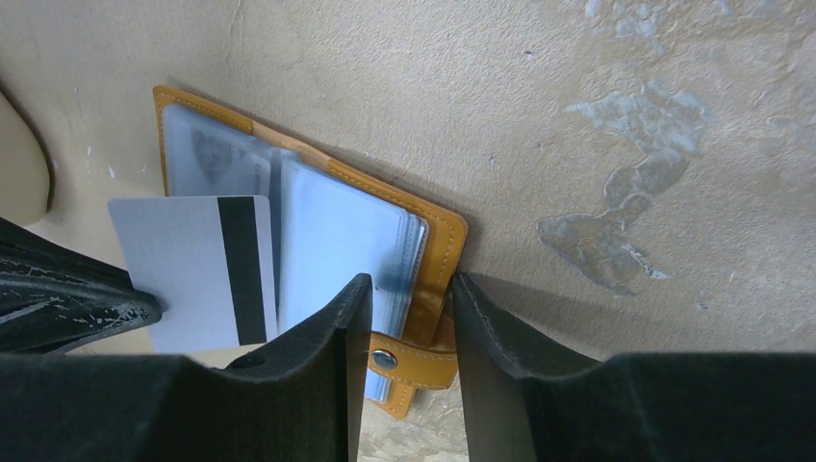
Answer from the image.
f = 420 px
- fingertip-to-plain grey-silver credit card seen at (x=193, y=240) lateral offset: 0.09 meters left
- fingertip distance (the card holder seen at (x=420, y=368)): 0.03 meters
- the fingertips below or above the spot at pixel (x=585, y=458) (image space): above
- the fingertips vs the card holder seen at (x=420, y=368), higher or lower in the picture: higher
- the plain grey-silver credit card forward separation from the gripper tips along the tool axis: 0.02 meters
